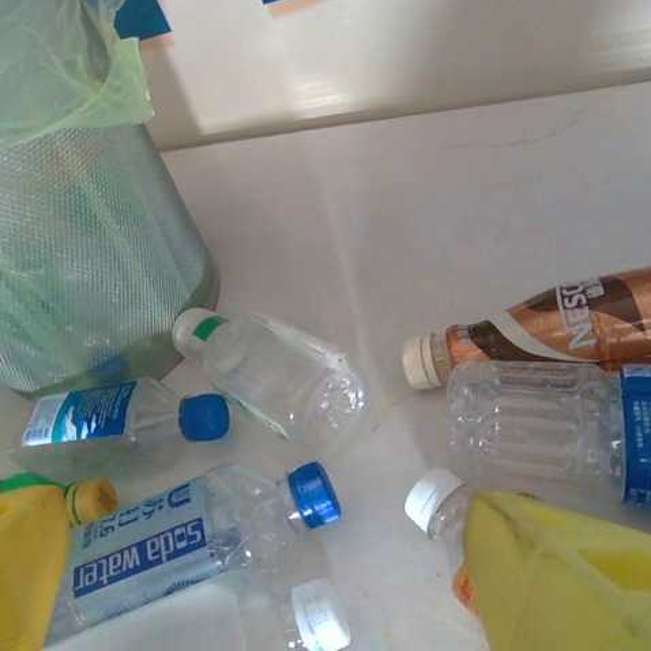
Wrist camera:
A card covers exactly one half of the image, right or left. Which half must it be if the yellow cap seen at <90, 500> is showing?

right

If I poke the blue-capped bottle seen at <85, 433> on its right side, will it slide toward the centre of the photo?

no

